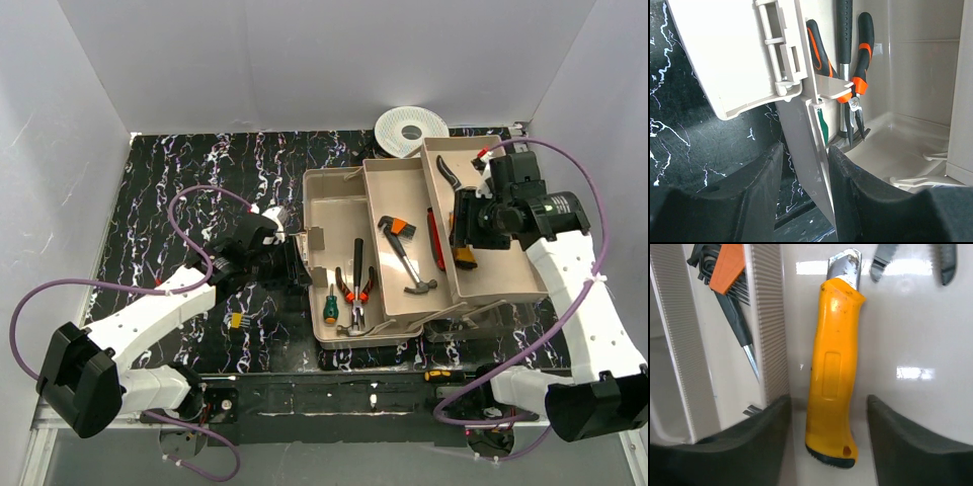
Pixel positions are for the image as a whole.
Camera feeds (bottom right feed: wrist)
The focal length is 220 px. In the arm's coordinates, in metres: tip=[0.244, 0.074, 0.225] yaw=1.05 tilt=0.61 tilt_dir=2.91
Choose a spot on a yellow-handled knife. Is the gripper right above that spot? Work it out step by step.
Yellow-handled knife: pixel (834, 367)
Where the gripper would land: (827, 398)
Gap right in the picture: about 0.005 m
Gap up in the picture: about 0.024 m
Picture right, in the arm's axes = (cos(yaw), sin(yaw)) = (cos(1.05), sin(1.05)) = (0.498, 0.867)
Picture up, in the arm's axes = (-sin(yaw), cos(yaw)) = (-0.867, 0.498)
Move = gap right * picture right + gap up * picture up = 0.005 * (0.498, 0.867) + 0.024 * (-0.867, 0.498) = (-0.018, 0.016) m
Target = tip + move = (0.244, 0.074) + (-0.018, 0.016) = (0.226, 0.090) m
Length of the move = sqrt((-0.018)^2 + 0.016^2) = 0.024 m
Lined up (within 0.02 m)? 0.024 >= 0.02, so no
